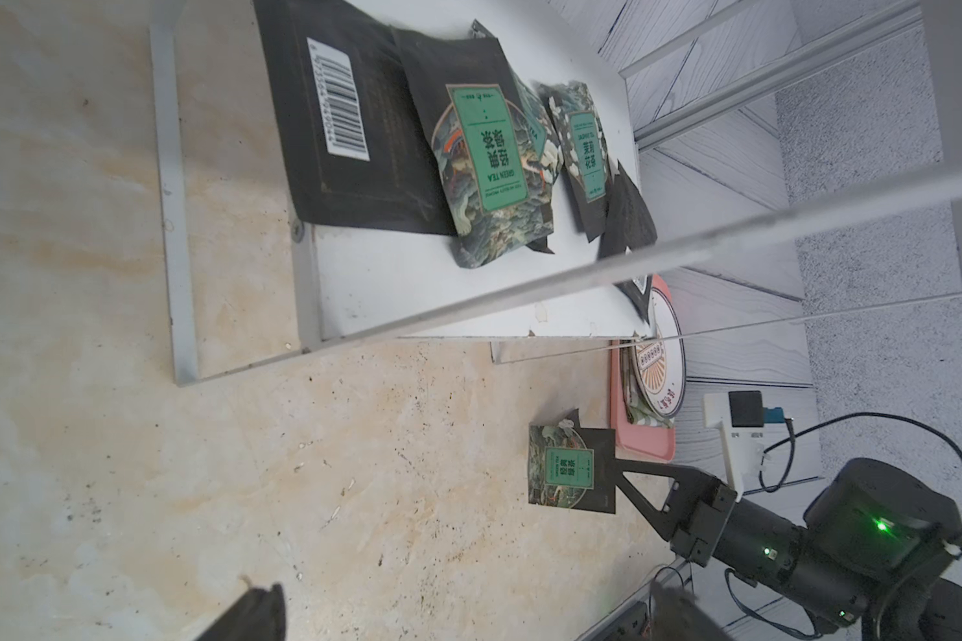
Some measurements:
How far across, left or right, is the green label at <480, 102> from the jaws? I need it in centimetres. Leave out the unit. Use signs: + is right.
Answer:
1.3
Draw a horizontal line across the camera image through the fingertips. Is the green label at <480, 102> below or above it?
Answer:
above
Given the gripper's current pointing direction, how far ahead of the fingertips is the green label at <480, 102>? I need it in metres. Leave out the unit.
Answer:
0.153
